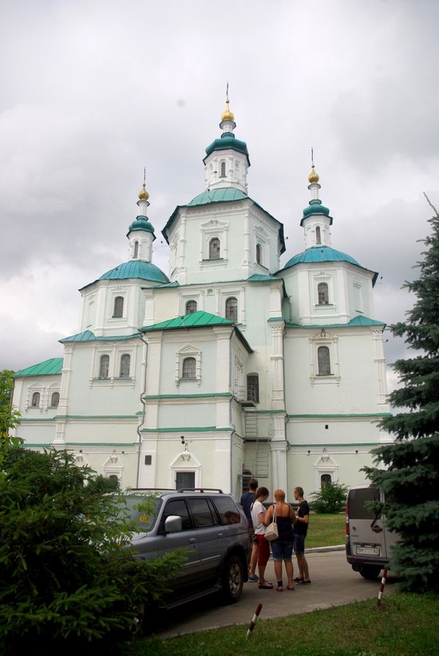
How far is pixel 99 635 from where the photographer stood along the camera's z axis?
14.1 ft

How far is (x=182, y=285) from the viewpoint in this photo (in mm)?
31609

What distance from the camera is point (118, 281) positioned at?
3703 centimetres

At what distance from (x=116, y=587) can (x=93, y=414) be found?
2864 centimetres

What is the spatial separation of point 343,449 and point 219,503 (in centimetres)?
2172

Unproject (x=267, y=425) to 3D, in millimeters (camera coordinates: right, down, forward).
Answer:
(2611, 5266, 28484)

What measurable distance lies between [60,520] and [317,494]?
80.0ft

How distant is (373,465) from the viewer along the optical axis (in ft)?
88.0

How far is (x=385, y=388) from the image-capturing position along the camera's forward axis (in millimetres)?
30422

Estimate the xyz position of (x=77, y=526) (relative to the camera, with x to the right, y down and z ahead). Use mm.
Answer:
(-1380, 1925, 5102)

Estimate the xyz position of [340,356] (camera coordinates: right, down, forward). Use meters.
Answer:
(7.17, 1.70, 31.25)

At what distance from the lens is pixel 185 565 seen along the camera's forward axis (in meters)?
7.50

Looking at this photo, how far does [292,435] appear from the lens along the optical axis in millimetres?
29953

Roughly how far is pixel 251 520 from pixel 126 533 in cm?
625

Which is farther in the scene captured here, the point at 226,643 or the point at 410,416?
the point at 410,416

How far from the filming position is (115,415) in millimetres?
32125

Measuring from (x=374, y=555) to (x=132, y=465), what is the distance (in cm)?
2221

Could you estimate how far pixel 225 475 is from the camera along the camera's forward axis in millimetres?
22984

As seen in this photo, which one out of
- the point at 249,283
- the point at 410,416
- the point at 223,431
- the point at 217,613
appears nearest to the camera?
the point at 217,613

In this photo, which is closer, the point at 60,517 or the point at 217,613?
the point at 60,517

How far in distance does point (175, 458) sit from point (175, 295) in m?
11.1

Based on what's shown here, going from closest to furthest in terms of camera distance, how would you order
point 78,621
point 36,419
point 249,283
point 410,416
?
point 78,621
point 410,416
point 249,283
point 36,419

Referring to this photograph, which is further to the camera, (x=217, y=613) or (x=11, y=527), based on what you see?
(x=217, y=613)
